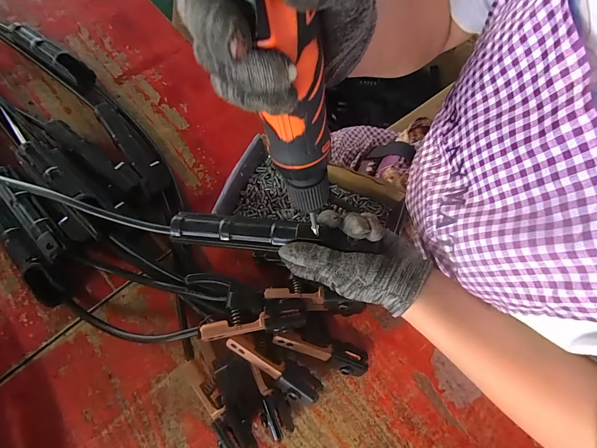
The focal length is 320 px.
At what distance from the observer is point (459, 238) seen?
0.800ft

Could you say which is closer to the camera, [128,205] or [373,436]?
[373,436]

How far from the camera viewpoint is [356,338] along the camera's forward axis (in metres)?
0.372

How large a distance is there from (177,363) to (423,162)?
34.0cm

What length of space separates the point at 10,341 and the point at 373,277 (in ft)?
1.345

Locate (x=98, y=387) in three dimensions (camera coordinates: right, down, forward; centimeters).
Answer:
(-22.2, 18.1, 34.6)

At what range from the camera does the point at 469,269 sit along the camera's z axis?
9.60 inches

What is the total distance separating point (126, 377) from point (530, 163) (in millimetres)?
423

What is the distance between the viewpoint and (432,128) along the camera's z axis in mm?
313

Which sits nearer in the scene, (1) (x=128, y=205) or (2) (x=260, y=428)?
(2) (x=260, y=428)

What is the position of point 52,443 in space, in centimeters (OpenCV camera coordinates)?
(-26.0, 23.1, 32.7)

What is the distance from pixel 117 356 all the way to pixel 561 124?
17.50 inches

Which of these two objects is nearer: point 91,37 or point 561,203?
point 561,203

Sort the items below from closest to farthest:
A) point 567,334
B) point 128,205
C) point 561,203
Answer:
1. point 561,203
2. point 567,334
3. point 128,205

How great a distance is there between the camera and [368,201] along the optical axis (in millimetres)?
417

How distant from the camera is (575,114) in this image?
0.179m

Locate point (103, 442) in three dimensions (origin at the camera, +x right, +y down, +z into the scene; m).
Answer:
(-0.206, 0.231, 0.329)

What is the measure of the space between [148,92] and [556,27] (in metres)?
0.472

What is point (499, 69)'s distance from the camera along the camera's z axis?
0.229 metres

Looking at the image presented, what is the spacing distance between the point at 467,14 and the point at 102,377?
0.516 metres

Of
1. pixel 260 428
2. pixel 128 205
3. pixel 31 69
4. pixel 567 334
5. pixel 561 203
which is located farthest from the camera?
pixel 31 69

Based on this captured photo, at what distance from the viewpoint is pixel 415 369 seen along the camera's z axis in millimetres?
360

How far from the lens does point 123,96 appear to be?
466 mm
